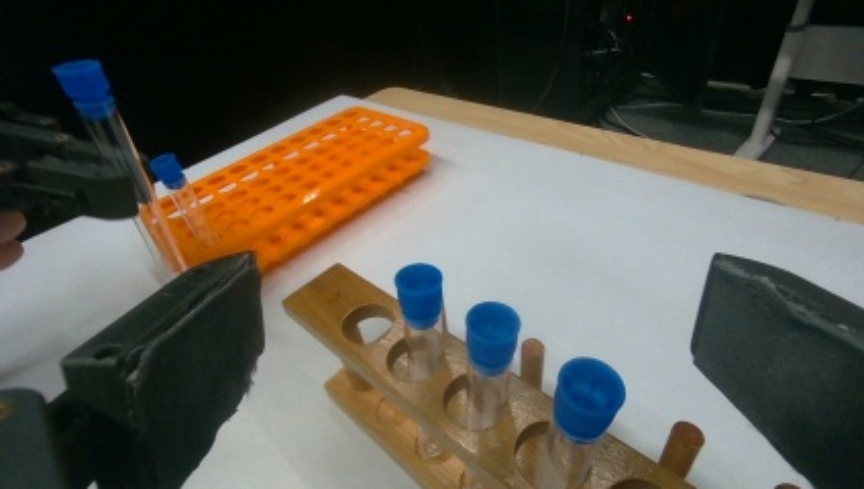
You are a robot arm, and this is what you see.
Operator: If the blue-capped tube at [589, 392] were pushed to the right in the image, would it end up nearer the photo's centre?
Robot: no
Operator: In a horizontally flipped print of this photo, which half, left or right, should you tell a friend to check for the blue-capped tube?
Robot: left
